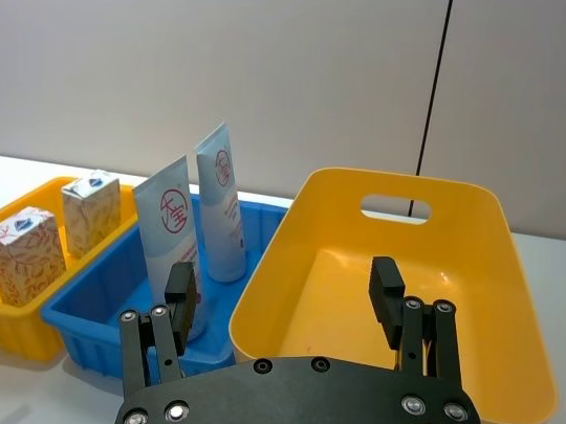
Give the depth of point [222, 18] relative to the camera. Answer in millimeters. 575 millimeters from the camera.
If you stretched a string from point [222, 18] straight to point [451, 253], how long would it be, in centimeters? 44 centimeters
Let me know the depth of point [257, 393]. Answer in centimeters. Approximately 11 centimeters.
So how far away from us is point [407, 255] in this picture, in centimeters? Roughly 52 centimeters.
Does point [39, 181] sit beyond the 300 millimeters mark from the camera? yep
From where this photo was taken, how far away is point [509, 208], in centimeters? 60 centimeters from the camera.
